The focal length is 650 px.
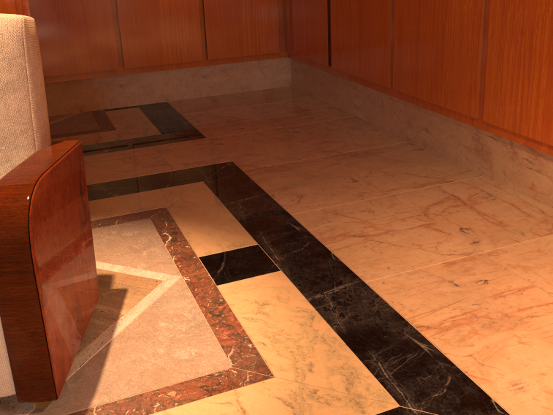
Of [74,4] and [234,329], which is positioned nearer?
[234,329]

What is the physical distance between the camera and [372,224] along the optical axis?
271cm

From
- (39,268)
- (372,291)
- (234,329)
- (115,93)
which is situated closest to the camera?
(39,268)

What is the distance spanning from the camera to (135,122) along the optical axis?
4390 millimetres

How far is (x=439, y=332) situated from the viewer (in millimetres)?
1973

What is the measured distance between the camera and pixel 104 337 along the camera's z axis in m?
2.04

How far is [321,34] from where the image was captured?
175 inches

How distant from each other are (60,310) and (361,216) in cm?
142

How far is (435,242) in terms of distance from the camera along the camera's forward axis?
8.29 ft

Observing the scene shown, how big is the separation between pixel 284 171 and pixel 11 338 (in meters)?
1.93

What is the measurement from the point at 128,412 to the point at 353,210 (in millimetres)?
1433

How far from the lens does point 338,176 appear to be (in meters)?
3.25

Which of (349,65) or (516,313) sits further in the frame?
(349,65)

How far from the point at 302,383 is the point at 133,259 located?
3.24 ft

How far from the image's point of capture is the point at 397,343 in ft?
6.36

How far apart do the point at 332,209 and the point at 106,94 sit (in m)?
2.53

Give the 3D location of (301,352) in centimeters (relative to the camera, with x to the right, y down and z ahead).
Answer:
(7, 42, 192)

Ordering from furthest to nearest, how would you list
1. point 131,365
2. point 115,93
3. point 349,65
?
point 115,93 → point 349,65 → point 131,365

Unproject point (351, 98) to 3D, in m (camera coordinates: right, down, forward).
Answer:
(0.51, -0.74, 4.32)

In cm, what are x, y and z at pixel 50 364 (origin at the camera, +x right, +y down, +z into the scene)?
(-57, 39, 167)

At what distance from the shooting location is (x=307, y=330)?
6.62 ft

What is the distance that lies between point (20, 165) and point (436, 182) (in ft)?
6.59

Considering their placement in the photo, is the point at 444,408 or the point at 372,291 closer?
the point at 444,408
